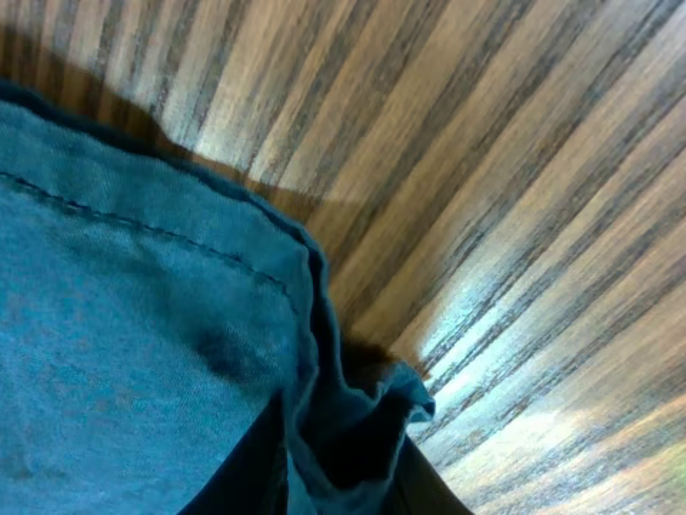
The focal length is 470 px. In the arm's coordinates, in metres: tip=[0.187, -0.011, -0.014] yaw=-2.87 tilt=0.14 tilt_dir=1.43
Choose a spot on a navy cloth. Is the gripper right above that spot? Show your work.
Navy cloth: at (115, 381)
Spot straight below the gripper: (333, 423)
Offset right in the picture ≈ -0.043 m
Offset up in the picture ≈ 0.011 m
Picture right, in the arm's axes = (cos(yaw), sin(yaw)) = (cos(-2.87), sin(-2.87)) = (-0.963, -0.268)
Picture up, in the arm's axes = (-sin(yaw), cos(yaw)) = (0.268, -0.963)
Move = offset right × picture right + offset up × picture up = -0.043 × (-0.963, -0.268) + 0.011 × (0.268, -0.963) = (0.044, 0.001) m
Goal = tip + move = (0.187, -0.011) + (0.044, 0.001) = (0.231, -0.010) m
Distance to move = √(0.044² + 0.001²) = 0.044 m
Lined up (within 0.02 m)? 0.044 ≥ 0.02, so no
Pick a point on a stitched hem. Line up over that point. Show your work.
Stitched hem: at (35, 190)
Spot straight below the gripper: (333, 423)
Offset right in the picture ≈ -0.045 m
Offset up in the picture ≈ 0.051 m
Picture right, in the arm's axes = (cos(yaw), sin(yaw)) = (cos(-2.87), sin(-2.87)) = (-0.963, -0.268)
Picture up, in the arm's axes = (-sin(yaw), cos(yaw)) = (0.268, -0.963)
Move = offset right × picture right + offset up × picture up = -0.045 × (-0.963, -0.268) + 0.051 × (0.268, -0.963) = (0.057, -0.037) m
Goal = tip + move = (0.187, -0.011) + (0.057, -0.037) = (0.244, -0.048) m
Distance to move = √(0.057² + (-0.037)²) = 0.068 m
Lined up already (within 0.02 m)? 0.068 ≥ 0.02, so no
